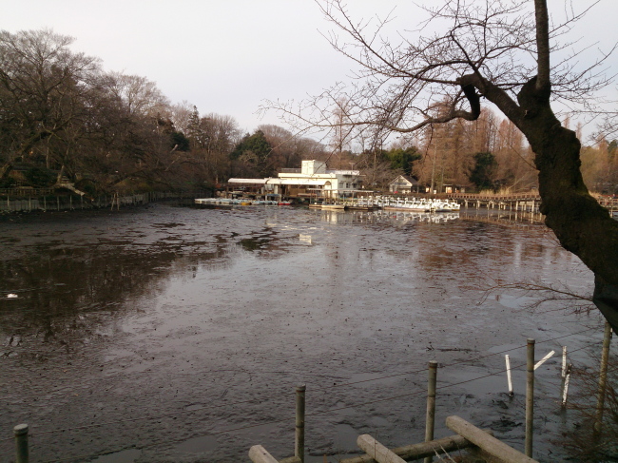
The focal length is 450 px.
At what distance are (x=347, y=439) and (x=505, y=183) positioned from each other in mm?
77835

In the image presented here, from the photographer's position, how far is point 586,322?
39.0 feet

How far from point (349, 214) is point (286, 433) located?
155 feet

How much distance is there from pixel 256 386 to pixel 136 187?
5998cm

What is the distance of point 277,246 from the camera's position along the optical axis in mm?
24359

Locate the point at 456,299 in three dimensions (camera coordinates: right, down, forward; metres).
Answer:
(4.52, 2.06, 13.76)

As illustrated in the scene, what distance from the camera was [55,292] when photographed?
43.6 ft

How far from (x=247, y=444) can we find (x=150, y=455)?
122 centimetres

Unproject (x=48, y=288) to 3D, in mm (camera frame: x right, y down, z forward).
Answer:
(-7921, 1738, 13703)

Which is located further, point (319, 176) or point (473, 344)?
point (319, 176)

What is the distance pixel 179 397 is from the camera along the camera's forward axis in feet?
23.0

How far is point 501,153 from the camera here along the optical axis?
64.4 metres

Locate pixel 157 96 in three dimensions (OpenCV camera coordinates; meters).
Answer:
(-23.89, -21.27, 70.88)

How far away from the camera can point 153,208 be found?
54.2 metres

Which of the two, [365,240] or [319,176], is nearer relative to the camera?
[365,240]

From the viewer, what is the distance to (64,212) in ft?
133

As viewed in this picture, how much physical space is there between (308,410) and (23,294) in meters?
10.3

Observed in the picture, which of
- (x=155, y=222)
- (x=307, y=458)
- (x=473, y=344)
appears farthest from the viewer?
(x=155, y=222)

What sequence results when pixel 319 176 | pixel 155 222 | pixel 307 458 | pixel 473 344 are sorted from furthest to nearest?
pixel 319 176, pixel 155 222, pixel 473 344, pixel 307 458

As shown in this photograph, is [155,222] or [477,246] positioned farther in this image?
[155,222]

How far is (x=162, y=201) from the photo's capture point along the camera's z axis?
71.6 metres

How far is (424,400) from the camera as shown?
286 inches

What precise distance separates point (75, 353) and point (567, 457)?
8334mm
